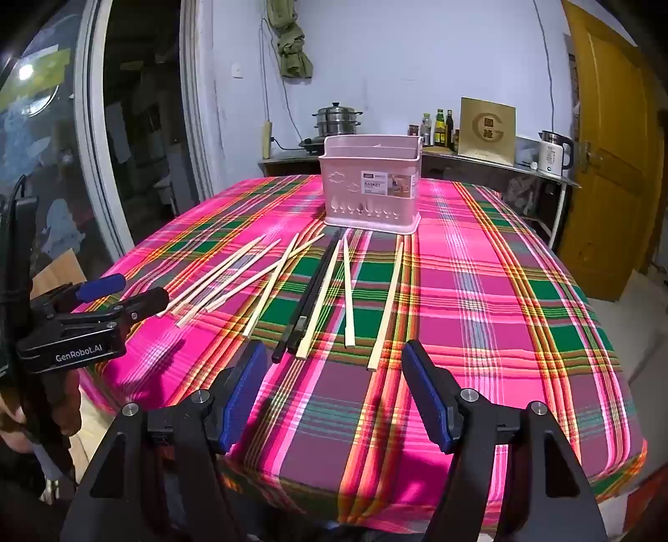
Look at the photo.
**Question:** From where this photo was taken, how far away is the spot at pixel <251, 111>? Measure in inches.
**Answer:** 47.2 in

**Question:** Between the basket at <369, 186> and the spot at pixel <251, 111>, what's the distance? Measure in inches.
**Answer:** 51.3 in

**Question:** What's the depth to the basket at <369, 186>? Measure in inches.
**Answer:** 13.6 in

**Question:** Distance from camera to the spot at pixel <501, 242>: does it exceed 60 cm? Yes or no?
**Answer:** no

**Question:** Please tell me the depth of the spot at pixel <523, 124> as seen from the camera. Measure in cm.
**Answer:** 106.7 cm

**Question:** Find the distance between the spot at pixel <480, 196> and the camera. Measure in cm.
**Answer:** 52.3 cm

